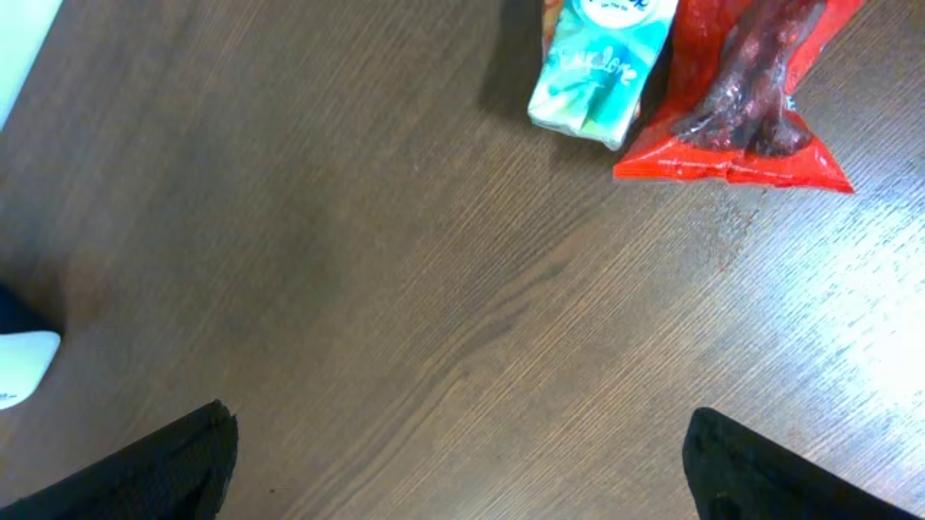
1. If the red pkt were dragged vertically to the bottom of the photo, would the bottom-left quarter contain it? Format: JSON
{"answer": "no"}
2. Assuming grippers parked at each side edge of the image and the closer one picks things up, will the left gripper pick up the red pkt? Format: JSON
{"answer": "no"}
